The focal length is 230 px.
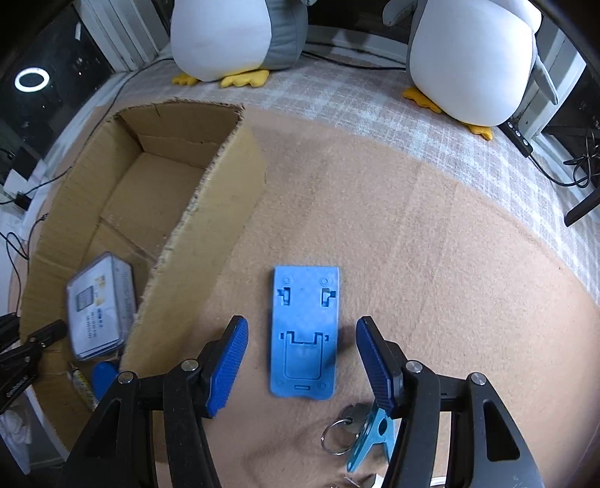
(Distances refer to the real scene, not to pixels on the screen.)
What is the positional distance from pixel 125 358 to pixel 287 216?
4.84 inches

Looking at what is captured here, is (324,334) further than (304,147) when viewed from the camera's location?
No

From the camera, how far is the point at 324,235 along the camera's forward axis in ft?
0.471

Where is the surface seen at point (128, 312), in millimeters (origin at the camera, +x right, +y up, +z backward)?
(-114, -34, -120)

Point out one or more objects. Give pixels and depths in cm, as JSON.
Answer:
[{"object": "blue clip", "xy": [369, 437], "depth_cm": 9.6}, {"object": "flat blue plastic stand", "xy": [305, 330], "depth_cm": 12.4}]

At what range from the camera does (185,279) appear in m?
0.097

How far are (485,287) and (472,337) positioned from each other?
36 millimetres

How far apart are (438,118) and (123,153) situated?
31.4 centimetres

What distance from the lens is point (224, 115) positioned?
10.4cm

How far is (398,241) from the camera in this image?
0.139 m

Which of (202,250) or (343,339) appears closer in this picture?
(202,250)

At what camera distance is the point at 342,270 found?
0.450ft

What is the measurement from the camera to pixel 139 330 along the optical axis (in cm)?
7.2

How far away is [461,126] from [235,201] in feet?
0.754

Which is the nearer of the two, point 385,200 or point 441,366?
point 441,366

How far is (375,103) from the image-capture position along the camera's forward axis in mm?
176

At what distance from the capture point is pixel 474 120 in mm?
144

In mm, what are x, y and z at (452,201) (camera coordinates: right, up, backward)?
(113, 44, -143)
